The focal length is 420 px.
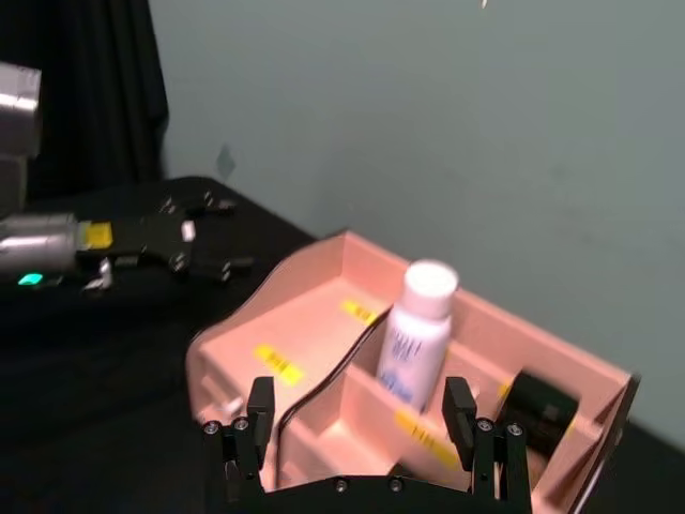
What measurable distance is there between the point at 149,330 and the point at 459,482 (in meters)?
0.362

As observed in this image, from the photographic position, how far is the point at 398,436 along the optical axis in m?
0.294

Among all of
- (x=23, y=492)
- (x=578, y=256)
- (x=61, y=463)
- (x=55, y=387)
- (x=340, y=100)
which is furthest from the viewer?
(x=340, y=100)

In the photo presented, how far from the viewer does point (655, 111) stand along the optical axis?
358 millimetres

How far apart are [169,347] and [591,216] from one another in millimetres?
459

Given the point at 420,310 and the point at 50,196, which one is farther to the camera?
the point at 50,196

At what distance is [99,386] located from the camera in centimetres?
40.1

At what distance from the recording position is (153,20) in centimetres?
87.5

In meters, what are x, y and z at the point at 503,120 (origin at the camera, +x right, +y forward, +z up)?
(0.176, 0.449, 0.147)

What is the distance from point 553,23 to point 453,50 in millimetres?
105

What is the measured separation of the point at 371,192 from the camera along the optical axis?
1.997ft

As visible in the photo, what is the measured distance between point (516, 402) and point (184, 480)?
0.258 metres

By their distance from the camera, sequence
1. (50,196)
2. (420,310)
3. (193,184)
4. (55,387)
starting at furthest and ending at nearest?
(50,196) → (193,184) → (55,387) → (420,310)

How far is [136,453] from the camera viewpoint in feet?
1.134

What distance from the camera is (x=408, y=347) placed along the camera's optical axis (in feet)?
0.925

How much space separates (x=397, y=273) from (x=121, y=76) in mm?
797

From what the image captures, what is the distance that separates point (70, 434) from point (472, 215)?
46.4cm

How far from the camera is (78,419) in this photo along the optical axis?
368 millimetres

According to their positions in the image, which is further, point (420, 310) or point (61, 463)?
point (61, 463)

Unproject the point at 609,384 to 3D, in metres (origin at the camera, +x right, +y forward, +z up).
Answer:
(0.190, 0.293, -0.090)

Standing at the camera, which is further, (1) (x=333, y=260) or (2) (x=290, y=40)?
(2) (x=290, y=40)

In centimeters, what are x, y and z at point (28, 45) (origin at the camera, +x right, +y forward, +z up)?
(-61.4, 82.5, 41.8)

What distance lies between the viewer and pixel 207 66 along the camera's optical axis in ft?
2.608
